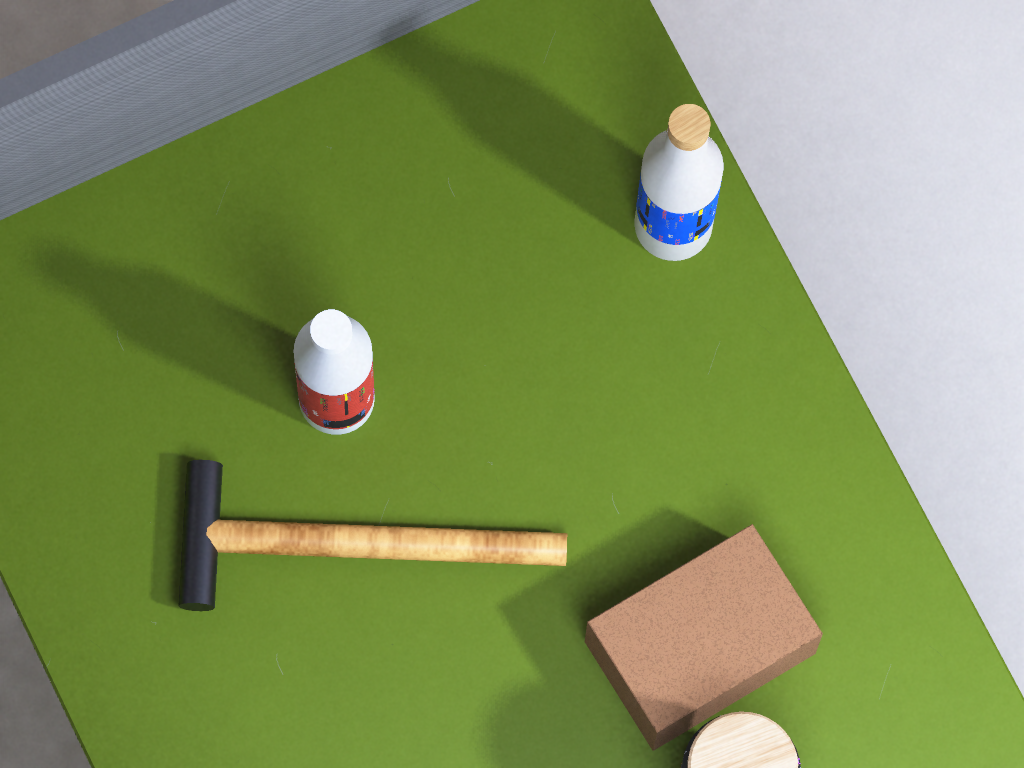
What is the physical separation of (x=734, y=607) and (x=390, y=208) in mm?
422

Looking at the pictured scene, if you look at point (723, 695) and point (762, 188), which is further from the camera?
point (762, 188)

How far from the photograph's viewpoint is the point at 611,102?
3499mm

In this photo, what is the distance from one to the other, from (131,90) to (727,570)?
1.849 feet

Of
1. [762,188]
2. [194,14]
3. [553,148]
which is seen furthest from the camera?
[762,188]

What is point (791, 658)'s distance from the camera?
333.5 cm

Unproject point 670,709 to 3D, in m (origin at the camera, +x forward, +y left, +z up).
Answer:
(3.297, -0.115, -0.237)

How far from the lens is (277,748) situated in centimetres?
335.4

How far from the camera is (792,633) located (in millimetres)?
3314

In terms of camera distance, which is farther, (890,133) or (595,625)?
(890,133)

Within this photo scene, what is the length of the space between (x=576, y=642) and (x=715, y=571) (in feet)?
0.418

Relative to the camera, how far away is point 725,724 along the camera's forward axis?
126.45 inches

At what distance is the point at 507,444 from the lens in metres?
3.421

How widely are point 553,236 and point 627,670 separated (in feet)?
1.197

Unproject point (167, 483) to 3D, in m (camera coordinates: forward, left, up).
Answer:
(3.409, 0.259, -0.075)

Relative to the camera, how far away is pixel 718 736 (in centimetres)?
320.9

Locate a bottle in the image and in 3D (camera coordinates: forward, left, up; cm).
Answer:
[679,187], at (331.6, -12.3, 14.4)

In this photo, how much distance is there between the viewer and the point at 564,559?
337.6 centimetres
